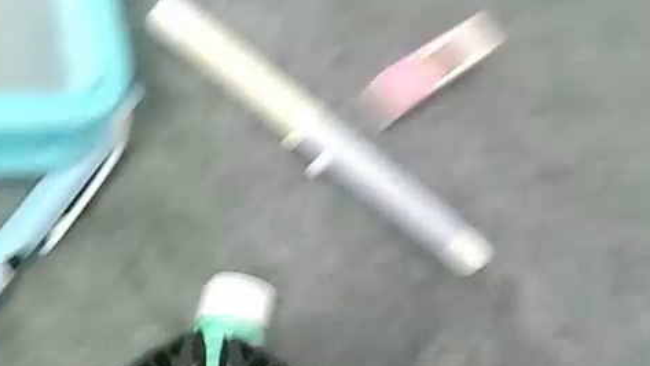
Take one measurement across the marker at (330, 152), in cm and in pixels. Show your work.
Physical size ≈ 14.3 cm
Opposite edges: (153, 10), (476, 270)
Size in the image = sqrt((476 - 153)^2 + (270 - 10)^2) = 415 px
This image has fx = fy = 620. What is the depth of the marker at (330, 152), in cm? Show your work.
Depth = focal length * physical size / size in the image = 620 * 14.3 / 415 = 21.4 cm
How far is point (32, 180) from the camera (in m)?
0.184
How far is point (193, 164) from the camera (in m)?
0.202
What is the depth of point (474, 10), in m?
0.263
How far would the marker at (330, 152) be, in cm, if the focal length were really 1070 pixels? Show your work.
Depth = focal length * physical size / size in the image = 1070 * 14.3 / 415 = 36.9 cm
